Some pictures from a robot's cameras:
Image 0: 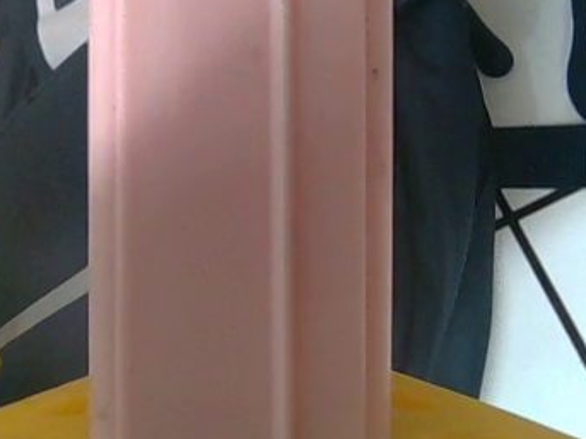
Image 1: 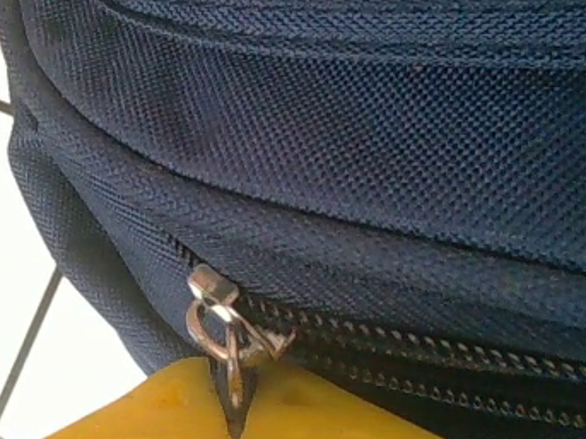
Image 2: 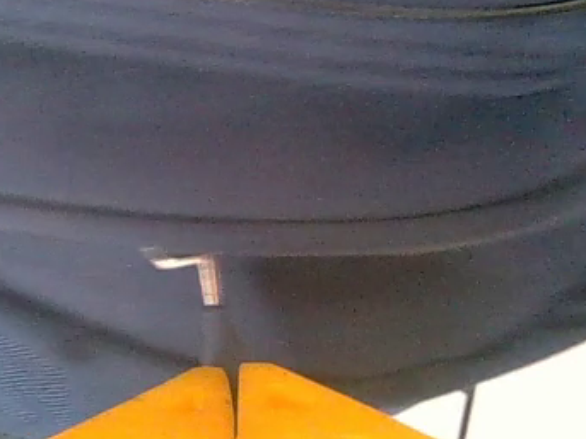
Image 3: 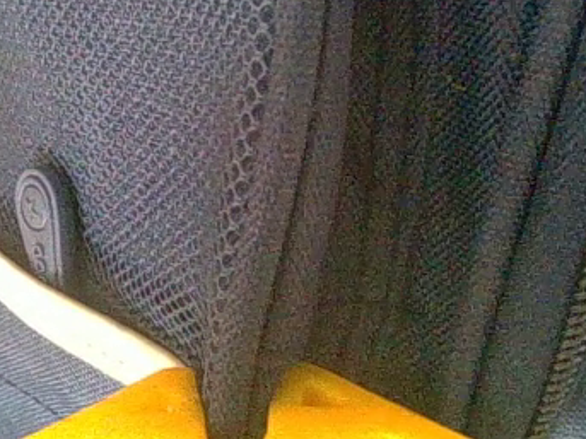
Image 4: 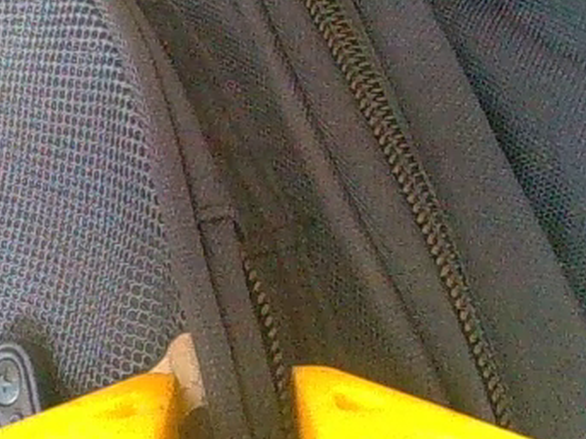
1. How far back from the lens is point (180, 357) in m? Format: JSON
{"result_m": 0.095}
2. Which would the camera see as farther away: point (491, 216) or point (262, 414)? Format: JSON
{"result": "point (491, 216)"}
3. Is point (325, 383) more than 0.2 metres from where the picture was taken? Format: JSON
{"result": false}
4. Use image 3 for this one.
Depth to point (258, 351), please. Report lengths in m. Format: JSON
{"result_m": 0.083}
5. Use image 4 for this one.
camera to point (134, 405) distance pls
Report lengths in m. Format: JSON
{"result_m": 0.079}
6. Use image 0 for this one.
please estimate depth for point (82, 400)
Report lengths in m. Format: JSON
{"result_m": 0.079}
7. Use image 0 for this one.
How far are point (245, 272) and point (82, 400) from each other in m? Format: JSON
{"result_m": 0.033}
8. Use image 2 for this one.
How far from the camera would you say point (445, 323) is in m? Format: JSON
{"result_m": 0.187}
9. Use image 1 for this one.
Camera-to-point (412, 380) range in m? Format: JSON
{"result_m": 0.095}
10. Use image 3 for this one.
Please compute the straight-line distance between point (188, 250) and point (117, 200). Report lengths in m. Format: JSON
{"result_m": 0.018}
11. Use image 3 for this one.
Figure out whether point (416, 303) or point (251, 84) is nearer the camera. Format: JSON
{"result": "point (251, 84)"}
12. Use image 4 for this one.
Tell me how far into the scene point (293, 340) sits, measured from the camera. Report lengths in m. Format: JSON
{"result_m": 0.100}
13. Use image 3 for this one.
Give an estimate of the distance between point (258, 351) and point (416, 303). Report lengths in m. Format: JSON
{"result_m": 0.030}
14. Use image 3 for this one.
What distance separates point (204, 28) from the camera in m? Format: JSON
{"result_m": 0.078}
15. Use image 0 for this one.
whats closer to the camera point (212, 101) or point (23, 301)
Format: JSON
{"result": "point (212, 101)"}
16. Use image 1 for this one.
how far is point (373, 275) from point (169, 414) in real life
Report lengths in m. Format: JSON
{"result_m": 0.028}
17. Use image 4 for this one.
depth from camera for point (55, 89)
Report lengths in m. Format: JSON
{"result_m": 0.109}
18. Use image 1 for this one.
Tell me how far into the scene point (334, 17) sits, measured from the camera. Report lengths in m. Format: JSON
{"result_m": 0.075}
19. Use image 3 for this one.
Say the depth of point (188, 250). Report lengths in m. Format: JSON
{"result_m": 0.088}
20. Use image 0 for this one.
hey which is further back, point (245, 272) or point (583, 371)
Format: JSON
{"result": "point (583, 371)"}
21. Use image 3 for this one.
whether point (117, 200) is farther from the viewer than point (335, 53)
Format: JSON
{"result": true}
